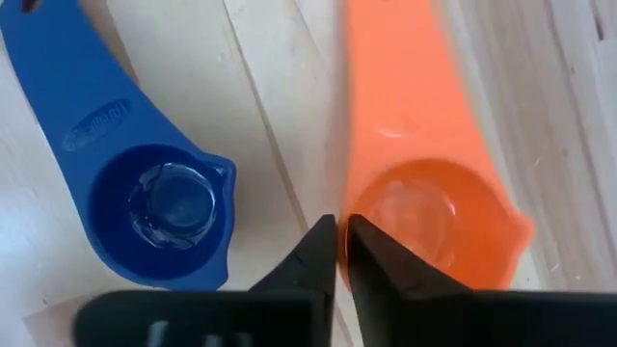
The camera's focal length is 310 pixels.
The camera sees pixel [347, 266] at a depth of 4 inches.
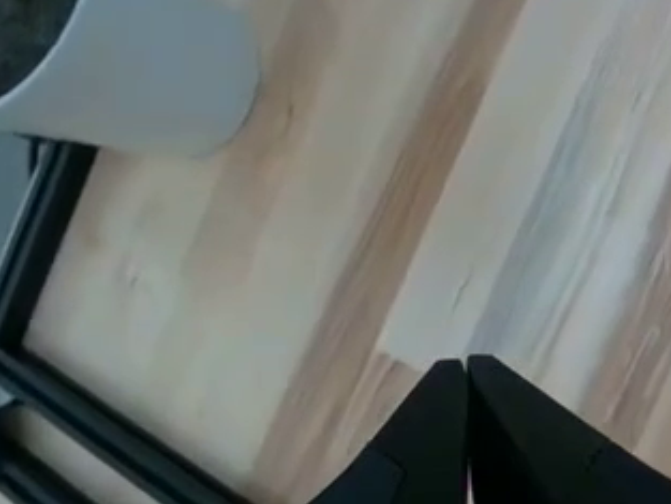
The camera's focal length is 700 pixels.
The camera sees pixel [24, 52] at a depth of 12 inches.
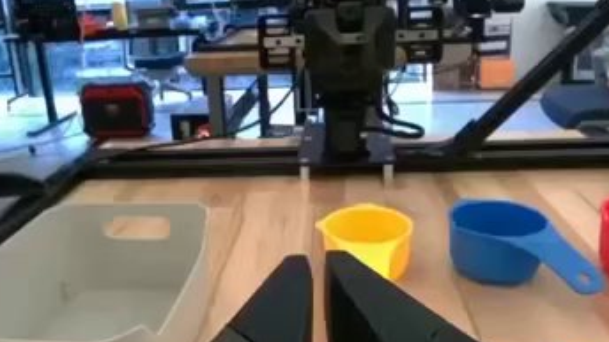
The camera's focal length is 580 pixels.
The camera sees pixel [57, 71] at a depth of 184 inches.
